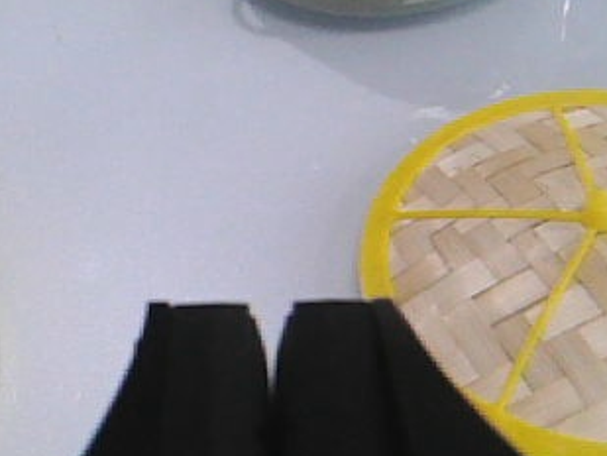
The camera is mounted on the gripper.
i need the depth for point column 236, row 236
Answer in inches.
As far as I can tell, point column 236, row 236 is 20.5 in from the camera.
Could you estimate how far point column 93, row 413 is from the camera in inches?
The image puts point column 93, row 413 at a depth of 18.2 in.
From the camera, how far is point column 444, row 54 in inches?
Measured from the camera, point column 444, row 54 is 23.4 in away.
